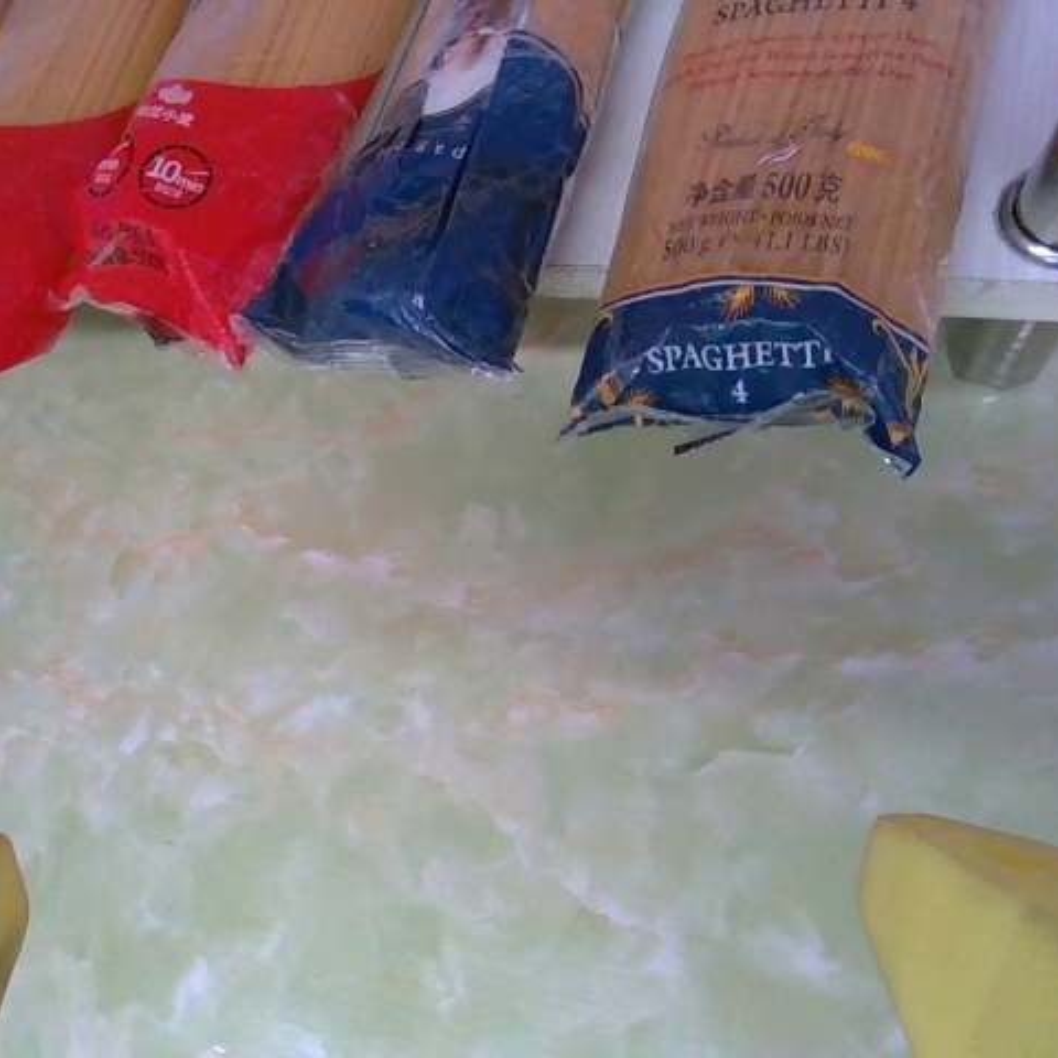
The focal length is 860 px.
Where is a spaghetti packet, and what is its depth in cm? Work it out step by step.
Position in the image: (774, 292)
Edges: (633, 192), (948, 247)
Span in the image = √((948 − 633)² + (247 − 192)²) = 320 px
Actual span ≈ 7.2 cm
Distance from the camera = focal length × actual span ÷ span in the image = 860 × 7.2 ÷ 320 = 19.4 cm
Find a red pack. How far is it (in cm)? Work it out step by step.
Position in the image: (190, 210)
Edges: (120, 141), (296, 224)
Span in the image = √((296 − 120)² + (224 − 141)²) = 195 px
Actual span ≈ 5.6 cm
Distance from the camera = focal length × actual span ÷ span in the image = 860 × 5.6 ÷ 195 = 24.7 cm
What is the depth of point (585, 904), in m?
0.242
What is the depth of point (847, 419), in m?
0.182
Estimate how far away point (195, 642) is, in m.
0.313
